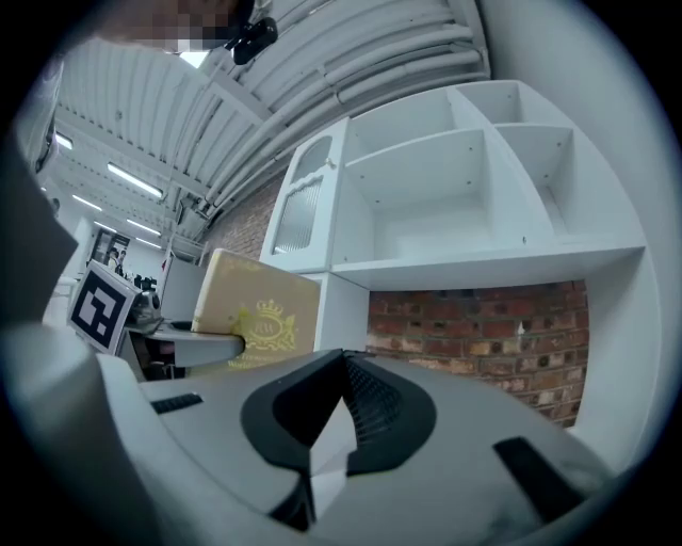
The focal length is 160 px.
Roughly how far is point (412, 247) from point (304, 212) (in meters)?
0.362

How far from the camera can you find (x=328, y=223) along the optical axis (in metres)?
0.362

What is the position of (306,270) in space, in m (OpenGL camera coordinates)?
(-0.082, 0.001, -0.367)

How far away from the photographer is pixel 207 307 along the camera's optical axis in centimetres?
14.5

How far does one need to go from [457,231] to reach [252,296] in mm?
558

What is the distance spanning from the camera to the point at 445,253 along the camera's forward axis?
17.39 inches

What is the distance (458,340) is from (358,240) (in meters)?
0.440

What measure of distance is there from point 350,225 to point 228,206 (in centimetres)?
283.1

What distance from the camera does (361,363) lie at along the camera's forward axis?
8.9 centimetres

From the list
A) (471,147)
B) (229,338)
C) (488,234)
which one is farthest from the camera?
(488,234)

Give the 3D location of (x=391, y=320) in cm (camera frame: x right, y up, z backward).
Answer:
(17.5, -17.5, -54.1)

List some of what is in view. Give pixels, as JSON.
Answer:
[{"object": "book", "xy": [258, 310]}]

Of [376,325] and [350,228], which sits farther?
[376,325]

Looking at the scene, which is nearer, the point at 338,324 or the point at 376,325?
the point at 338,324

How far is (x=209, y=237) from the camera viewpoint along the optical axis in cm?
258.3

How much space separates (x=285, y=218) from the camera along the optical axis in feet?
1.667

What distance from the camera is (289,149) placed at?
4.114 ft

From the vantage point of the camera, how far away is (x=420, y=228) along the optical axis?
0.503 metres
